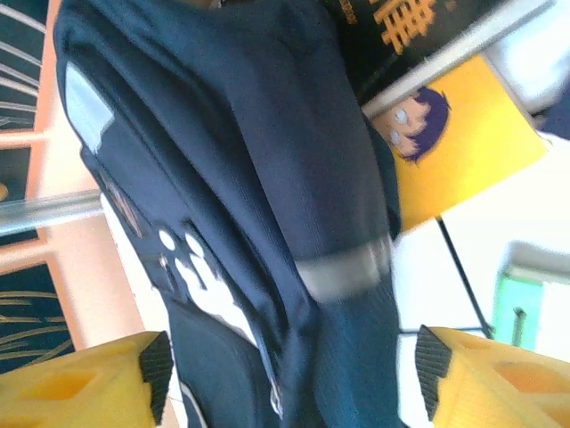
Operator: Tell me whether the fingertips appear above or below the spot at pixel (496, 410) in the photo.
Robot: The fingertips appear above the spot at pixel (496, 410) in the photo.
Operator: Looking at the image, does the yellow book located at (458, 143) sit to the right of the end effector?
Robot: yes
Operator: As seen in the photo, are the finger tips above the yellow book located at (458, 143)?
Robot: No.
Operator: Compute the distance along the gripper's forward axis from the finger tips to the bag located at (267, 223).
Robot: Still 58 mm.
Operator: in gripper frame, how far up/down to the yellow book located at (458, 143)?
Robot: Go 28 mm up.
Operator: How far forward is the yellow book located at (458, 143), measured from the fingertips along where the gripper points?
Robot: I'd say 104 mm.
